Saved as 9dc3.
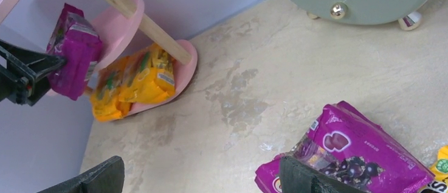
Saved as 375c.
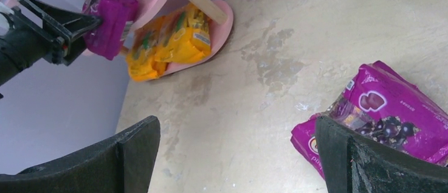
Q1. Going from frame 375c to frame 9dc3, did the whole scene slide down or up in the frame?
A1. down

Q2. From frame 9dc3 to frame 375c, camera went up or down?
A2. down

